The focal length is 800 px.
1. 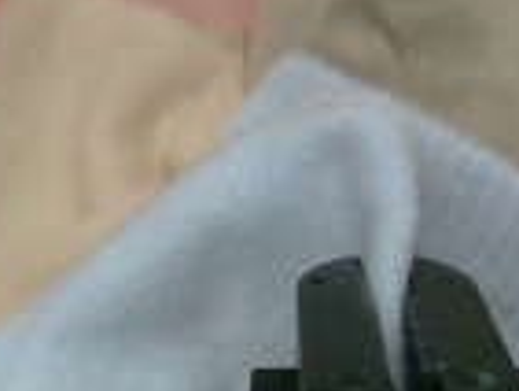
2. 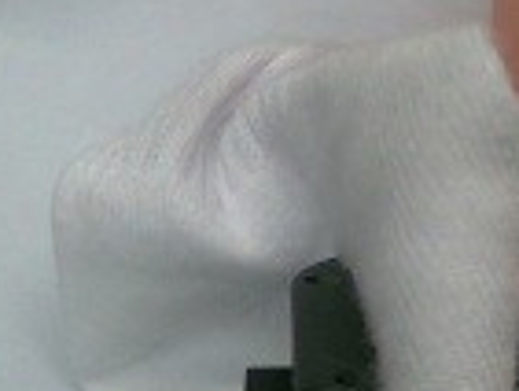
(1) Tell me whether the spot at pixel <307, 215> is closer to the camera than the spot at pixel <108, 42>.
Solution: Yes
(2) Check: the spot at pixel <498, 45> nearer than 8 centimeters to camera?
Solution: No
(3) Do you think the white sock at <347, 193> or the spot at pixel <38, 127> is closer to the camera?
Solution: white sock at <347, 193>
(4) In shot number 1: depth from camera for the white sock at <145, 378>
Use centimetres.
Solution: 11.4
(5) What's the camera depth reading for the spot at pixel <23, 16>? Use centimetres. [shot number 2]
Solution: 19.4
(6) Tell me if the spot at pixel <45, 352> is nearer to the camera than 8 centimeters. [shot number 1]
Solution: No
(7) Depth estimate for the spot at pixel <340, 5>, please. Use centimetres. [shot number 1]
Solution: 14.5
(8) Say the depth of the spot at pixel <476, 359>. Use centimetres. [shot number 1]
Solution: 7.9
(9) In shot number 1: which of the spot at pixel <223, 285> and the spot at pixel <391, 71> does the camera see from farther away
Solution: spot at pixel <391, 71>
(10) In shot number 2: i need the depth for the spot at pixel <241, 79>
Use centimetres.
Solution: 10.7
